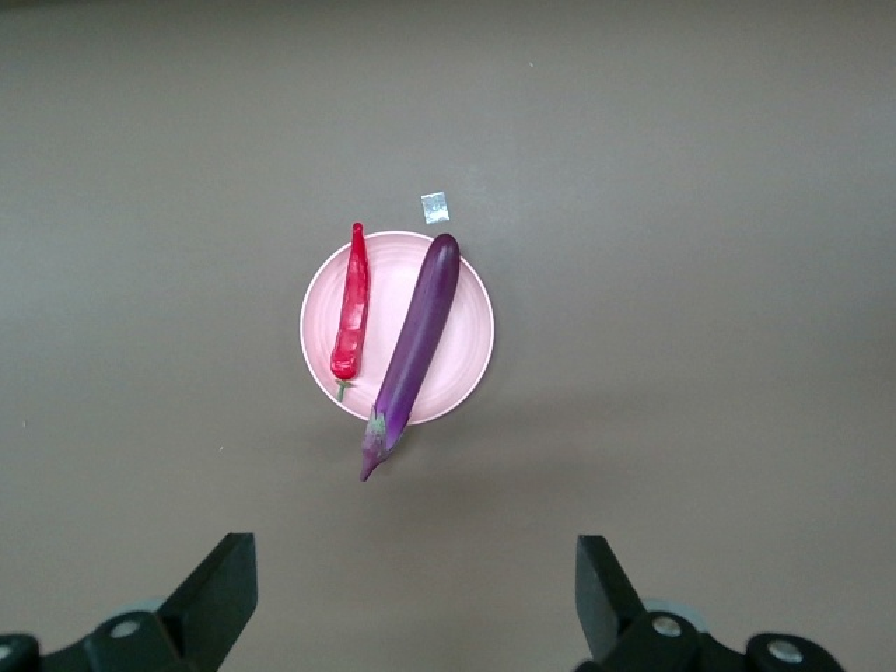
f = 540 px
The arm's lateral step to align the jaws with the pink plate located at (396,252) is 47 millimetres left.
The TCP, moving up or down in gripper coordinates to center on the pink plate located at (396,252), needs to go 119 millimetres up.
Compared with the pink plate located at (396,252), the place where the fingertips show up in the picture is lower.
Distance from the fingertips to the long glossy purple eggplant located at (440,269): 386 millimetres.
